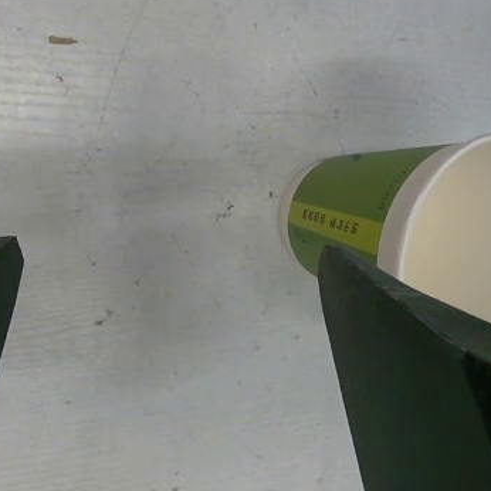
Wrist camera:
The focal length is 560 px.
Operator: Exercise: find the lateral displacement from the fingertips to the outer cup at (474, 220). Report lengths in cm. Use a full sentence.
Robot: The lateral offset of the outer cup from the gripper fingertips is 12.7 cm to the right.
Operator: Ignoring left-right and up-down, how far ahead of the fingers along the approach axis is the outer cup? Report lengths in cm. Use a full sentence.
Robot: Ignoring sideways offset, the outer cup is ahead of the fingertips along the gripper's pointing direction by 6.1 cm.
